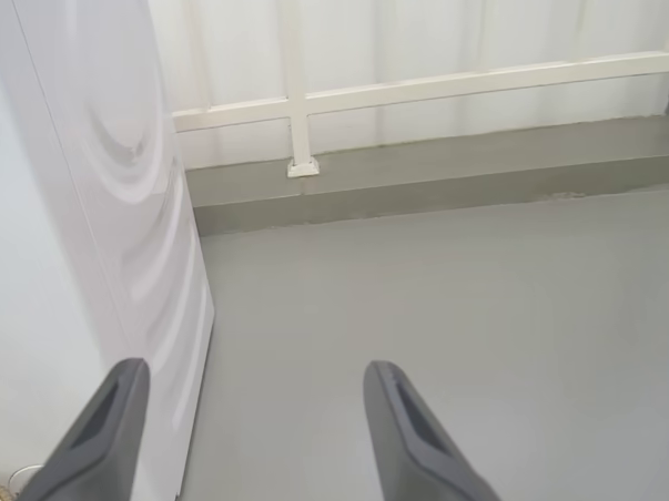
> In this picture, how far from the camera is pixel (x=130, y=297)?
~51.7cm
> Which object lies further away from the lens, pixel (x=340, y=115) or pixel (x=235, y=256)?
pixel (x=340, y=115)
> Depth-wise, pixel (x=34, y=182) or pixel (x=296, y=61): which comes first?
pixel (x=34, y=182)
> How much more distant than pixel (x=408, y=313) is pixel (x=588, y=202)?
~31.6cm
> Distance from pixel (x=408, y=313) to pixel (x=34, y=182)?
~67.5cm
